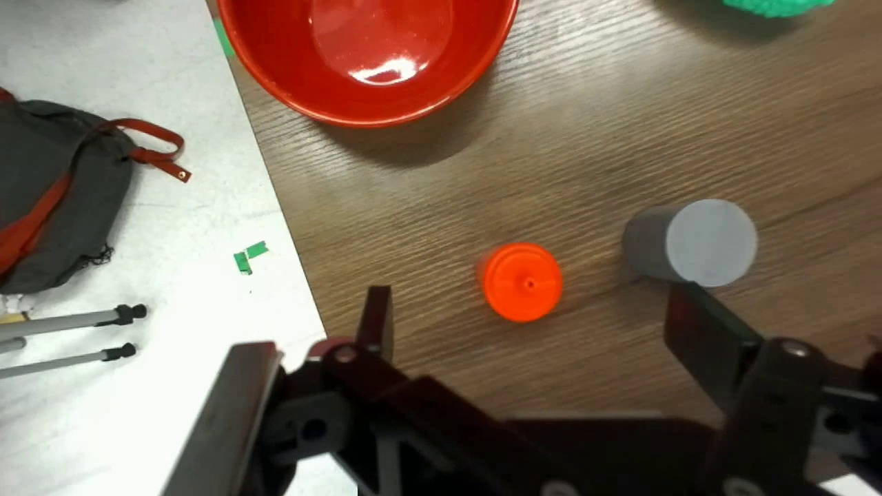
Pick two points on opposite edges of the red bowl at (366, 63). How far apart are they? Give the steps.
True size ≈ 12.9 cm
Opposite edges: (243, 63), (490, 63)
Apparent size = 490 - 243 = 247 px
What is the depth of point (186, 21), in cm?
101.1
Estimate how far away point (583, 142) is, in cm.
31.0
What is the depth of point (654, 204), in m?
0.311
